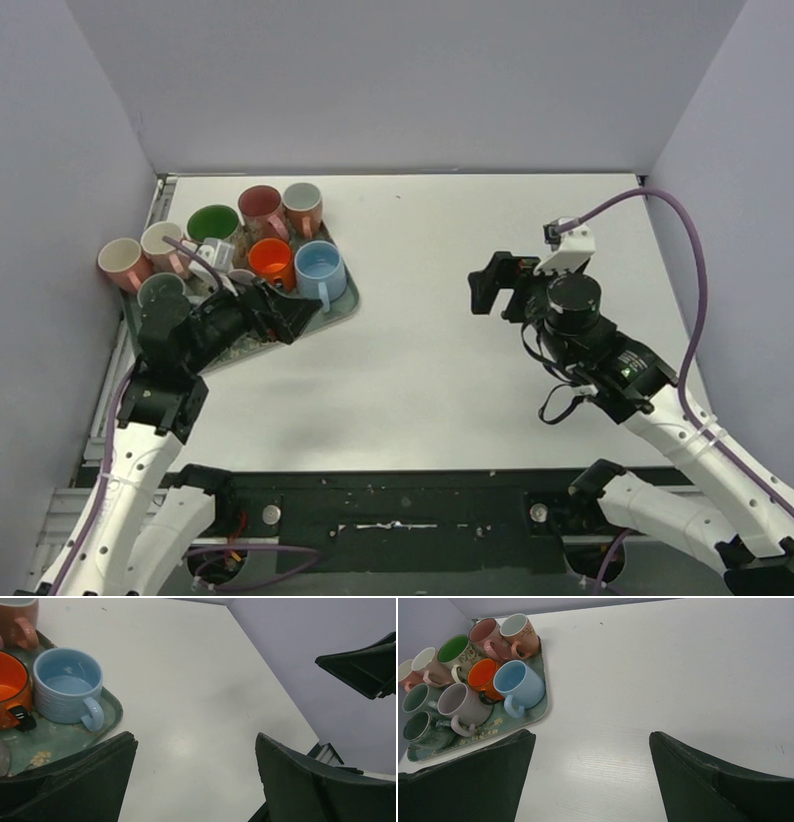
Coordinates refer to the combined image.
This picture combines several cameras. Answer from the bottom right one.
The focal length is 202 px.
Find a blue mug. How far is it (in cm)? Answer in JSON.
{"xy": [520, 684], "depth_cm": 45.5}
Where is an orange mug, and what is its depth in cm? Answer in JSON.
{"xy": [484, 676], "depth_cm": 50.7}
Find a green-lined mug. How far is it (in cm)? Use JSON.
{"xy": [454, 651], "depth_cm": 55.7}
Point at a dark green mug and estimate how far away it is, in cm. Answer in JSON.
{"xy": [420, 728], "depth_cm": 51.1}
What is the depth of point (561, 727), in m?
0.482
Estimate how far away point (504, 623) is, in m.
0.540
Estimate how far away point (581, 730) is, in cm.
46.3
